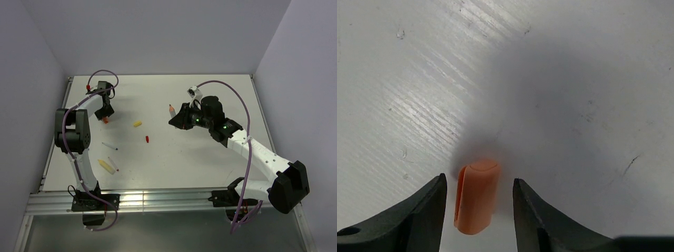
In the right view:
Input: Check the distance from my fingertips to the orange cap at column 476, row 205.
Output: Roughly 0.012 m.
